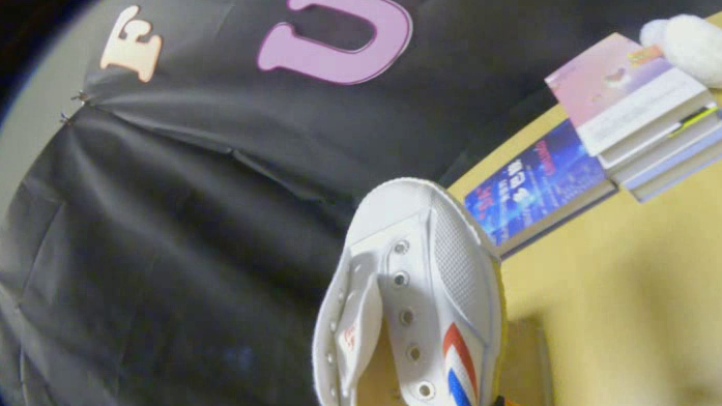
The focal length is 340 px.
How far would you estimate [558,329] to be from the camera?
12.46 inches

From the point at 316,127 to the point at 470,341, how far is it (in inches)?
32.12

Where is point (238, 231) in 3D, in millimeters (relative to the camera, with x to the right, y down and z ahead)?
(-327, 67, 863)

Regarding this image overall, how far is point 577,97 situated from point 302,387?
0.820m

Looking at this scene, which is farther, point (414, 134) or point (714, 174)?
point (414, 134)

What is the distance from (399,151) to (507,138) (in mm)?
268

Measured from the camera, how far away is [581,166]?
0.371 meters

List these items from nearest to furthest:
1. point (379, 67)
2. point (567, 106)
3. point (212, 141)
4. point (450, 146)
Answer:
point (567, 106), point (379, 67), point (450, 146), point (212, 141)

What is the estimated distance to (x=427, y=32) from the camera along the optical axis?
1.988 ft

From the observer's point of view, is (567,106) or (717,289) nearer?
(717,289)

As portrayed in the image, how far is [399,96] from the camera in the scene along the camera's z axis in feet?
2.468

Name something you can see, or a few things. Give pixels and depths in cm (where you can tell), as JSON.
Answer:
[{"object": "white canvas shoe", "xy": [411, 305]}, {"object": "blue book", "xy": [536, 186], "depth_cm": 43.7}]

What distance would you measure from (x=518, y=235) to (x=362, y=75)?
0.538 m

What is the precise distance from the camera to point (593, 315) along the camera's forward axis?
28.3 cm

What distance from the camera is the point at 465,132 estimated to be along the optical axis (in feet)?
2.545

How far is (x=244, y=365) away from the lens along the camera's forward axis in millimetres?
657

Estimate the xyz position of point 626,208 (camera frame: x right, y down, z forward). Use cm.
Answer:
(30.1, -0.8, 30.9)

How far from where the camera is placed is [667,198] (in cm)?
26.0
